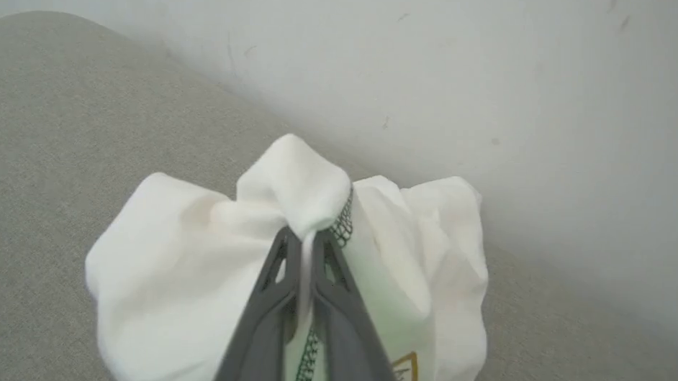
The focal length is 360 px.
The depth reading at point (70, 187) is 26.6 cm.
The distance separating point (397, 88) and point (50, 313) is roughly 38.4 cm.
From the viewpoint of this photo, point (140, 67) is 39.9 cm away.
